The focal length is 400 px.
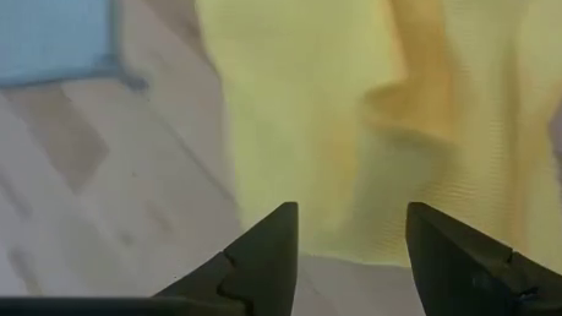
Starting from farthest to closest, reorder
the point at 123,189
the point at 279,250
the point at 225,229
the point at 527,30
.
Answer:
the point at 123,189
the point at 225,229
the point at 527,30
the point at 279,250

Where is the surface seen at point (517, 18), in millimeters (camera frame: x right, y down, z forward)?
(90, -53, 142)

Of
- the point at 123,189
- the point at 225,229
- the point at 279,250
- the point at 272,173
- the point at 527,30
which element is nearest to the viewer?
the point at 279,250

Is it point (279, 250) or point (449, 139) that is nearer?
point (279, 250)

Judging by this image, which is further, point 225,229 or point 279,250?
point 225,229

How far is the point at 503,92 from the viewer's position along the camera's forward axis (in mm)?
144

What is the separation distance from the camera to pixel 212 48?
189 mm

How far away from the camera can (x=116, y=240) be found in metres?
0.27

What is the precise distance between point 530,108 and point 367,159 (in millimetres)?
65

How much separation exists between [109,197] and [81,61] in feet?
0.31

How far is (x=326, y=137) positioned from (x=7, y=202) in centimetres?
27.6

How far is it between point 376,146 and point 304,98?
3.9 centimetres

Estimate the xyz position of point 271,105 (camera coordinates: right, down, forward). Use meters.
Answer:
(-0.004, -0.024, 0.180)

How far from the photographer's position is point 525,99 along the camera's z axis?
0.14m

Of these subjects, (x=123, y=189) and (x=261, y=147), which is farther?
(x=123, y=189)

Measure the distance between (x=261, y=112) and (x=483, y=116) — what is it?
0.308ft

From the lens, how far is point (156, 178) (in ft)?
0.82

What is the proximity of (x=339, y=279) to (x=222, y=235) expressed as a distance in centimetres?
7.2

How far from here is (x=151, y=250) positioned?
0.25 m

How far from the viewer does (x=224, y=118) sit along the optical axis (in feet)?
0.74

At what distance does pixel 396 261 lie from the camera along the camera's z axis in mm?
166

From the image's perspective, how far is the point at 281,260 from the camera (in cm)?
7.8

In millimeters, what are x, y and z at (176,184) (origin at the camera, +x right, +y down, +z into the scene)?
(-61, 15, 241)
